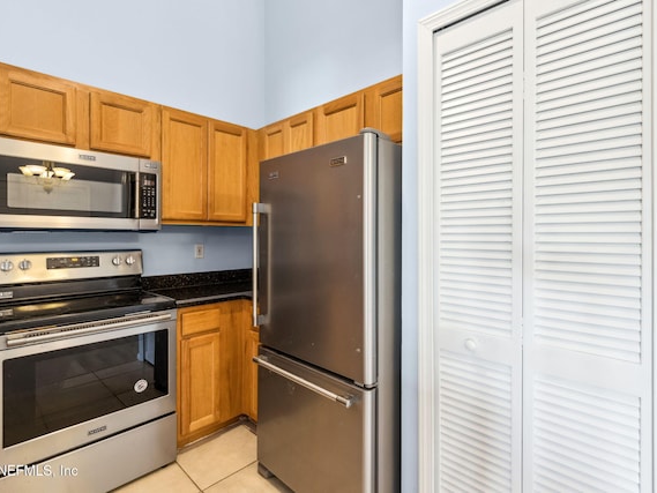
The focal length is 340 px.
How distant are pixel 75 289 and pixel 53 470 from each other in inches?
37.1

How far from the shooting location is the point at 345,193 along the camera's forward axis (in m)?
1.43

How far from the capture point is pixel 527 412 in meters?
1.08

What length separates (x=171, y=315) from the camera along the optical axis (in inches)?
76.0

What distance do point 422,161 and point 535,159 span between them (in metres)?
0.38

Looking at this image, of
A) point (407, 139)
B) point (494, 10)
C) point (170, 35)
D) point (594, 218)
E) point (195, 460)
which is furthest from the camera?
point (170, 35)

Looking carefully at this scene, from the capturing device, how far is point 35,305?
5.89 feet

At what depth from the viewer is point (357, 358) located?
1406mm

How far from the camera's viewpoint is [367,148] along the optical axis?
4.47 feet

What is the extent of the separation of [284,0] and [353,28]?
92 cm

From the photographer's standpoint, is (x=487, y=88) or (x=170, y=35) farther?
(x=170, y=35)

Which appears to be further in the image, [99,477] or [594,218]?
[99,477]

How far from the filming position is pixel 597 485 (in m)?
0.96

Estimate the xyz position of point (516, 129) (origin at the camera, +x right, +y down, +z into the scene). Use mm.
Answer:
(584, -363, 1084)

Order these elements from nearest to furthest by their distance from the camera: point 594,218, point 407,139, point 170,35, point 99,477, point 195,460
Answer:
point 594,218 < point 407,139 < point 99,477 < point 195,460 < point 170,35

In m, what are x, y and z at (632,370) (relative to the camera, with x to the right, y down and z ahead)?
(0.79, 0.32, 0.91)

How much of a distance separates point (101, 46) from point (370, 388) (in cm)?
257

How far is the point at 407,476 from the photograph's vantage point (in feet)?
4.69

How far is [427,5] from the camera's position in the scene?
130 cm

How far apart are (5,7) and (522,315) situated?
9.59ft

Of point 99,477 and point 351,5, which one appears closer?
point 99,477

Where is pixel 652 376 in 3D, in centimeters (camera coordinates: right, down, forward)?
(81, 33, 88)

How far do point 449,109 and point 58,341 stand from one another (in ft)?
6.42
